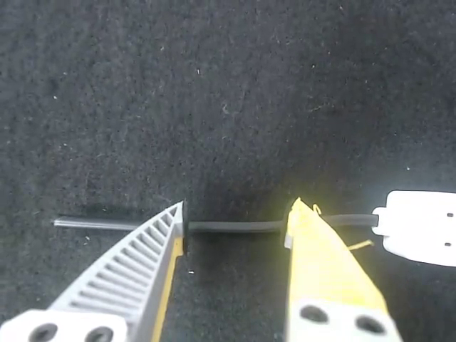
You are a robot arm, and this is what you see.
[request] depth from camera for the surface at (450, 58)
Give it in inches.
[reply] 6.0 inches.
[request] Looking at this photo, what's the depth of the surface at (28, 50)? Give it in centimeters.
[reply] 14.1 centimeters.
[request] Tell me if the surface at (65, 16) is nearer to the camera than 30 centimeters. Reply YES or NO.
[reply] YES.
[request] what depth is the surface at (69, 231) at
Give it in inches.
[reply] 5.4 inches.
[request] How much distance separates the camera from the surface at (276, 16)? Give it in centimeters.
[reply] 14.9 centimeters.
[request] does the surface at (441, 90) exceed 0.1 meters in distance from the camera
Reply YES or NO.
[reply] YES.
